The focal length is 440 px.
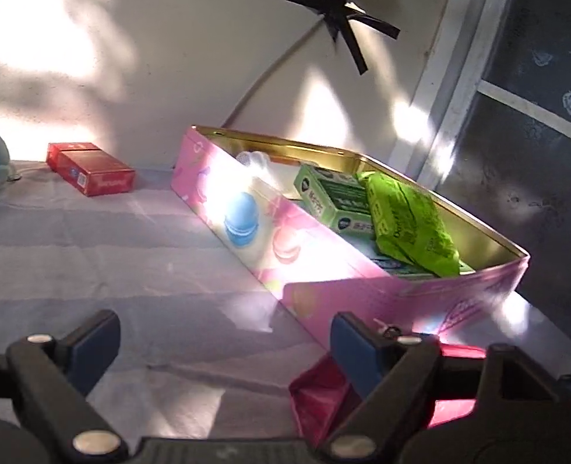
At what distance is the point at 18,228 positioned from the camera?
27.9cm

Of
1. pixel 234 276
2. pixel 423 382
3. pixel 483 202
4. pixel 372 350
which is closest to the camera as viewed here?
pixel 423 382

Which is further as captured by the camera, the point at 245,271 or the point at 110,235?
the point at 245,271

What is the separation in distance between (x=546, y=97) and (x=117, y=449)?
0.763 m

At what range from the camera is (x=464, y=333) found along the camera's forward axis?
0.384 m

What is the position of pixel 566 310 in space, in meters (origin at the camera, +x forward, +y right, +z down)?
(0.590, 0.459, 0.129)

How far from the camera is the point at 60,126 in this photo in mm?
412

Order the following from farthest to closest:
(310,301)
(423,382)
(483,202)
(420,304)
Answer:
(483,202) → (310,301) → (420,304) → (423,382)

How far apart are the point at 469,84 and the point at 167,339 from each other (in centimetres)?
69.2

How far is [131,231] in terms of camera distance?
13.40 inches

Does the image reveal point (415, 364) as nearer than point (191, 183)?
Yes

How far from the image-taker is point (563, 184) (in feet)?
1.952

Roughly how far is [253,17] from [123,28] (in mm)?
162

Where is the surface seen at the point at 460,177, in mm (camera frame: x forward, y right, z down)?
(741, 318, -95)

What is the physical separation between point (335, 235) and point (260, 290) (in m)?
0.081

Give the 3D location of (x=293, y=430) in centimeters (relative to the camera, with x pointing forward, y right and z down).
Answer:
(21.6, 0.7, 10.6)

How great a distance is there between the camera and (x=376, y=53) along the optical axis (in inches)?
25.10

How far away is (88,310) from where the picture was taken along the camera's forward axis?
237 millimetres

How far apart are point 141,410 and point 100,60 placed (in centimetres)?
36.3

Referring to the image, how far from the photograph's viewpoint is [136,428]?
0.180 meters

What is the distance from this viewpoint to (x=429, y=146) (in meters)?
0.766

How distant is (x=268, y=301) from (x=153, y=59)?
0.298 meters

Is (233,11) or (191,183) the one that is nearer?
(191,183)
